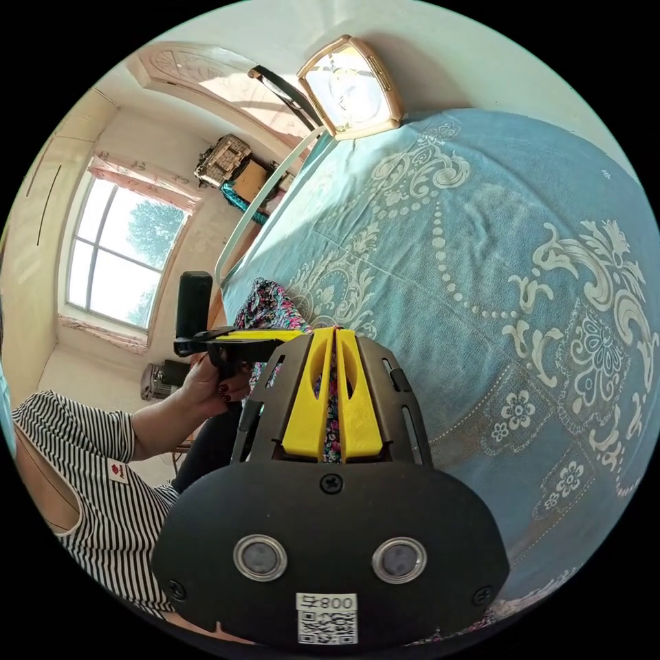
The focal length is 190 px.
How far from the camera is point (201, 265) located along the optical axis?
229.8cm

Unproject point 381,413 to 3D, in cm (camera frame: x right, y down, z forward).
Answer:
(1.9, 3.0, 6.9)

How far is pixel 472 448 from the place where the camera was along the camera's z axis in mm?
131

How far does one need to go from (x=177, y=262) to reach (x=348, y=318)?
2.972 meters

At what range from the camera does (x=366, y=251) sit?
212mm

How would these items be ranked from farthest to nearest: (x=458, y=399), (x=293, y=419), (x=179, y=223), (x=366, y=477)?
(x=179, y=223), (x=458, y=399), (x=293, y=419), (x=366, y=477)

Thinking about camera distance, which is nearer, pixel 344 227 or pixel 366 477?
pixel 366 477

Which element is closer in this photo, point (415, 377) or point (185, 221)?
point (415, 377)

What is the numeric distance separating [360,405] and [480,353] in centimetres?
13.3

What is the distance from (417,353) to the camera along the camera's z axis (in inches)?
6.88

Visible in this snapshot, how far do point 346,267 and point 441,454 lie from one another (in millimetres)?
232

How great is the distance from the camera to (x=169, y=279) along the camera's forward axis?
206.9cm

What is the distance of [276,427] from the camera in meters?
0.063

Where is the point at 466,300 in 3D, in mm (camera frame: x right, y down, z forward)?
(119, -31, 146)

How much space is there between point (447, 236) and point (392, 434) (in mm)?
184

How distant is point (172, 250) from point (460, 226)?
3.029 metres

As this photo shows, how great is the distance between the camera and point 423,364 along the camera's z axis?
0.170 meters

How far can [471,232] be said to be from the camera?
0.454 feet

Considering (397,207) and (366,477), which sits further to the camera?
(397,207)

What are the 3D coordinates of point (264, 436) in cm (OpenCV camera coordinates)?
(-2.4, 3.5, 6.0)

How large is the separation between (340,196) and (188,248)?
2.838 m

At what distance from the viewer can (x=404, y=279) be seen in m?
0.184

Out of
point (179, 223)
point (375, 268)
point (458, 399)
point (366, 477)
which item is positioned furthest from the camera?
point (179, 223)
